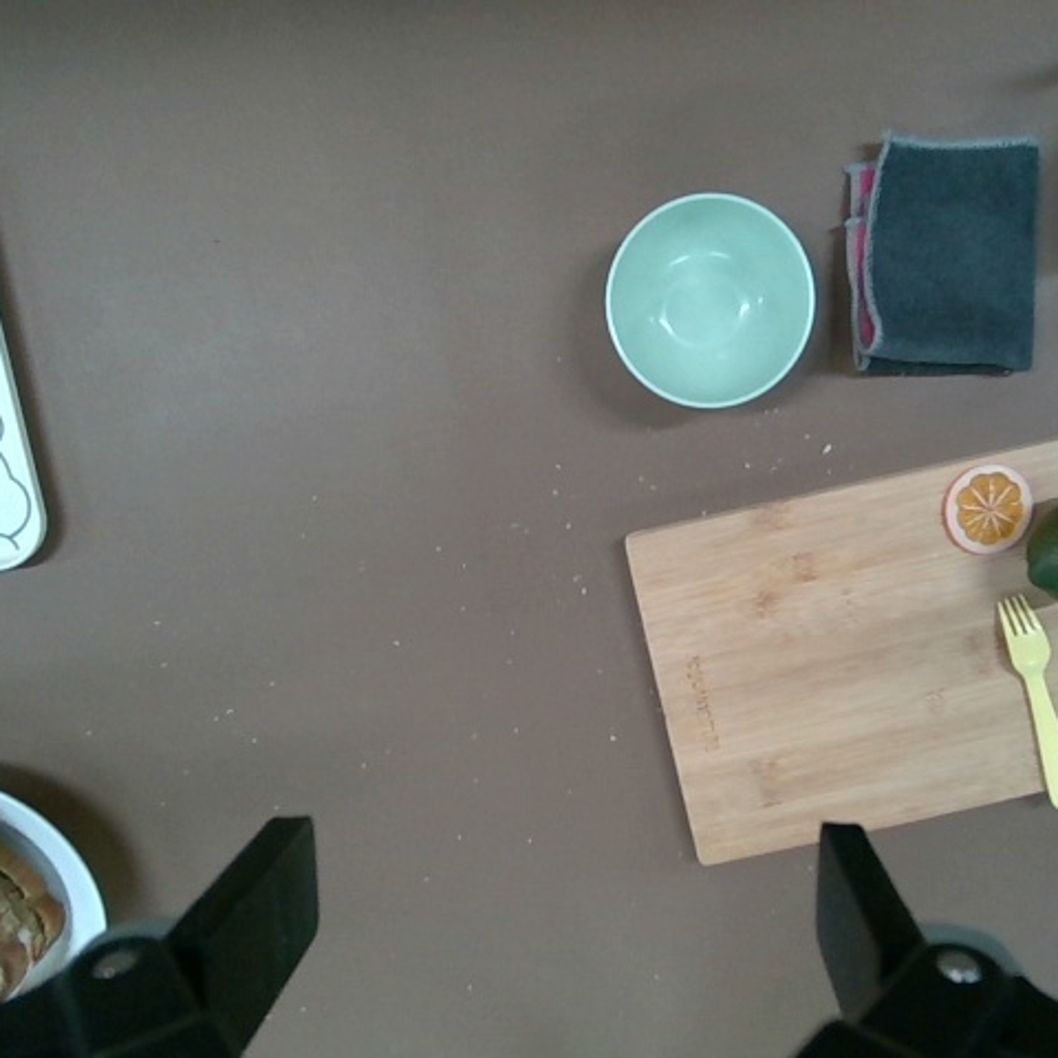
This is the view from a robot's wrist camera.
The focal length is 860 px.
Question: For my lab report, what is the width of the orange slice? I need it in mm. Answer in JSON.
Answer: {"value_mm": 57}

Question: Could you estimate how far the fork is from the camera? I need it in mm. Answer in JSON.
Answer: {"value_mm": 554}

